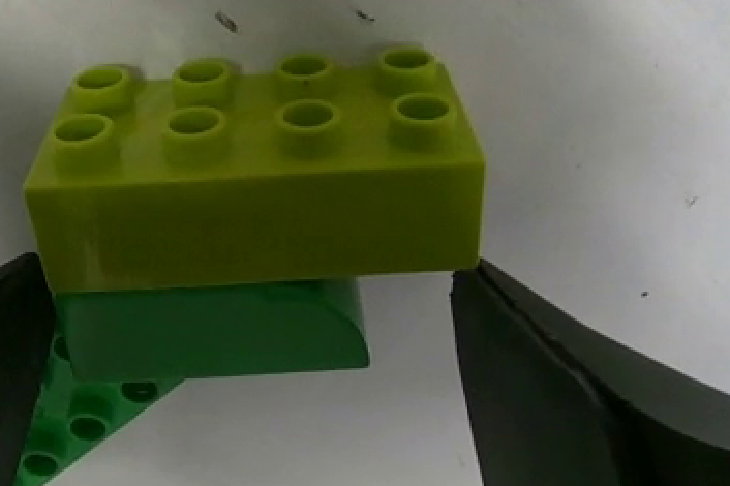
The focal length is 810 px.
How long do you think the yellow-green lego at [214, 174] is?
0.062 metres
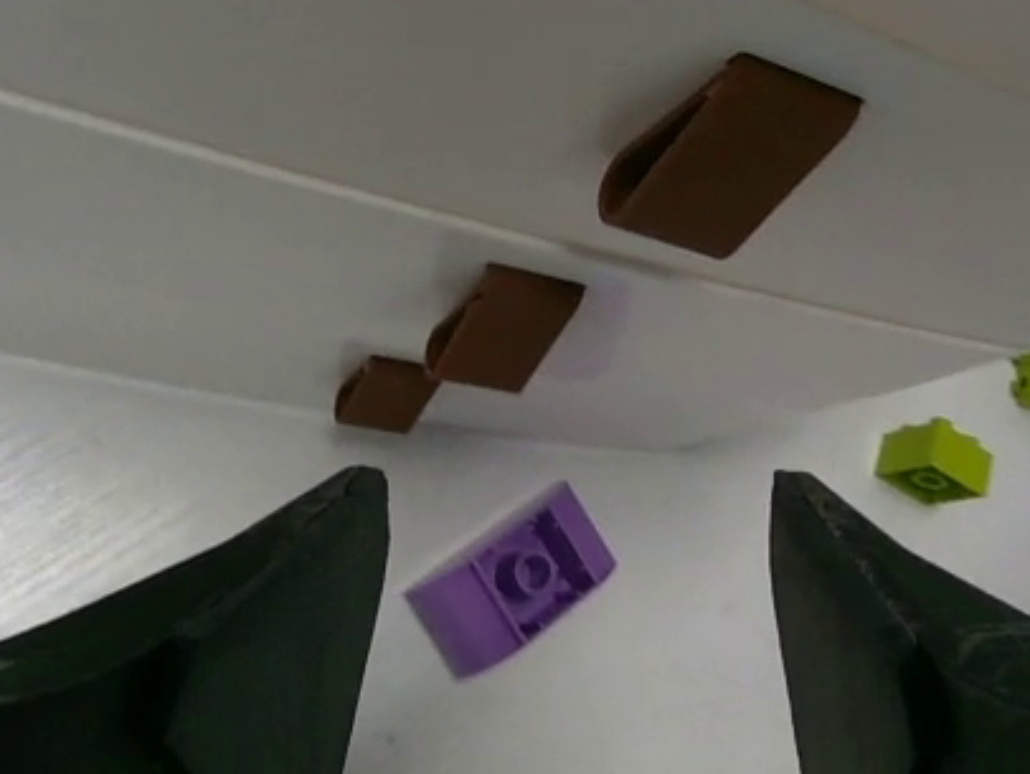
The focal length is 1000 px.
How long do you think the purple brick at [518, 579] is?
0.059 metres
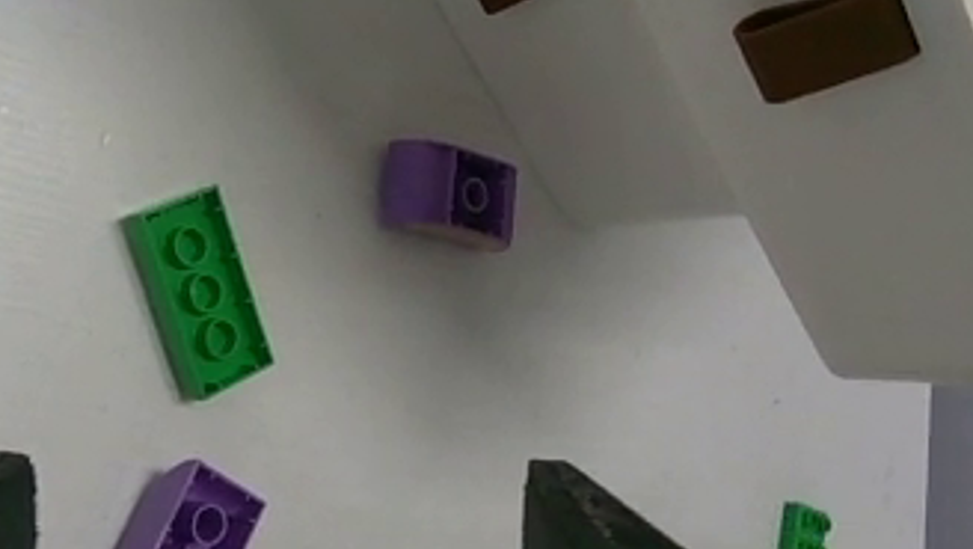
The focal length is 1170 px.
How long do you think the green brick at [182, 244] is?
0.064 metres
